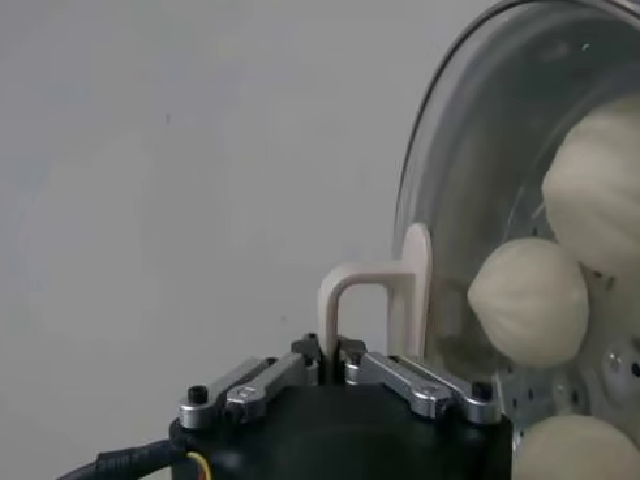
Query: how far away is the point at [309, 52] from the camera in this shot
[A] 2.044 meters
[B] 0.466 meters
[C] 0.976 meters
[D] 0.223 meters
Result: [B] 0.466 meters
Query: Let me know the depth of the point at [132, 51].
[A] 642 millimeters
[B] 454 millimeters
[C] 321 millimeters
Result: [B] 454 millimeters
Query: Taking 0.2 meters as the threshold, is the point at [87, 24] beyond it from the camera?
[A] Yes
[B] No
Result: [A] Yes
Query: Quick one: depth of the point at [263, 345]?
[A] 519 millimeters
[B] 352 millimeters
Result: [A] 519 millimeters
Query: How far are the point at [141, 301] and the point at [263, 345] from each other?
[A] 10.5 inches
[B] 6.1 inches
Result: [B] 6.1 inches
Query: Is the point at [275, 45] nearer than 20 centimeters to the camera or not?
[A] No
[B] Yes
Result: [A] No
